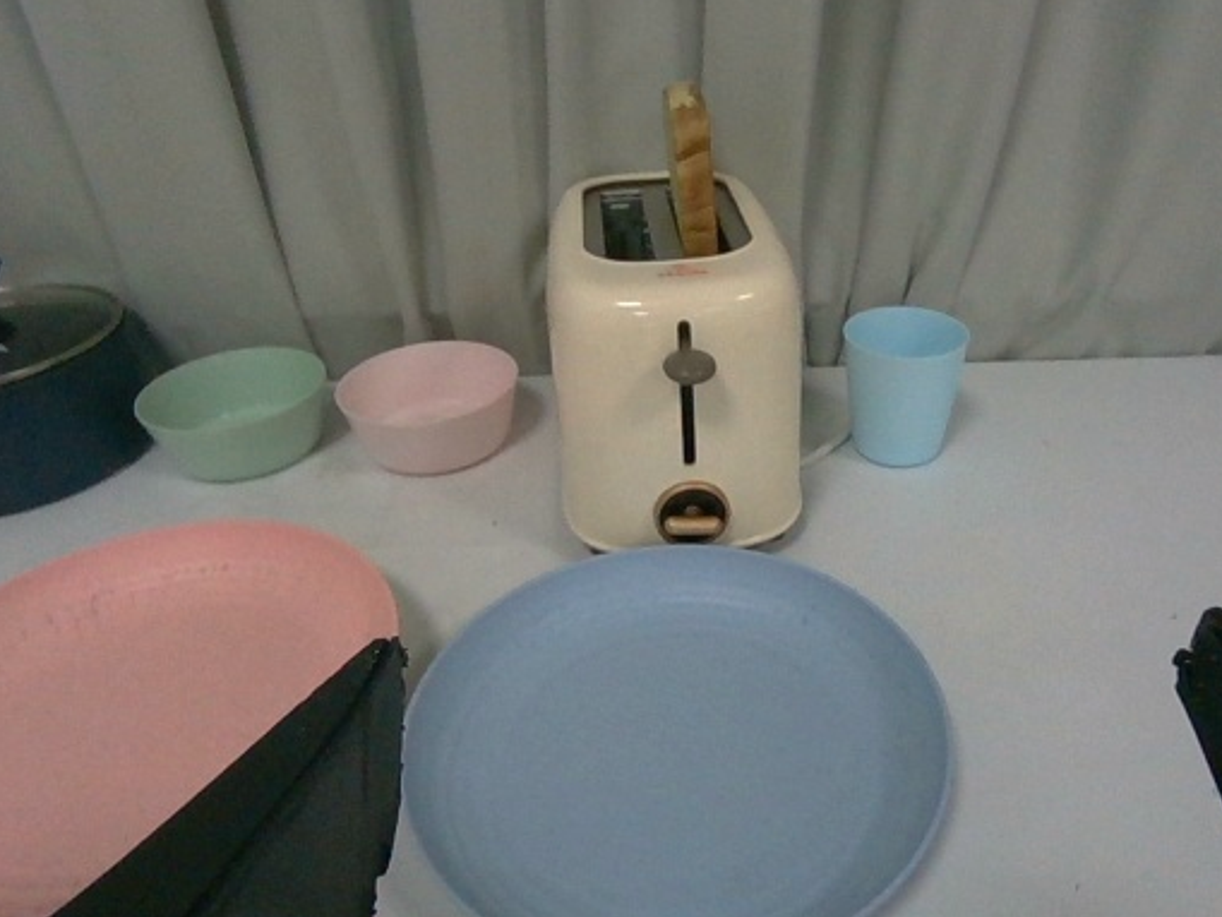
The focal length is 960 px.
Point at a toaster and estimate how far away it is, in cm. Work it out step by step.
Pixel: (673, 351)
Endpoints: (552, 367), (801, 353)
Span in pixels = √((801 - 552)² + (367 - 353)²) = 249 px
Physical span ≈ 12.7 cm
Distance from the camera = focal length · physical span / span in pixels = 960 · 12.7 / 249 = 49.0 cm
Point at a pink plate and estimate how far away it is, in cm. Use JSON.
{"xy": [97, 687], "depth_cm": 44.6}
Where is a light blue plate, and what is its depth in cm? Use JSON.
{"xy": [680, 747], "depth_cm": 41.0}
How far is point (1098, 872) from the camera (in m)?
0.359
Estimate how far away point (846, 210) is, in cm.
65.1
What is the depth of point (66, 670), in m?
0.457
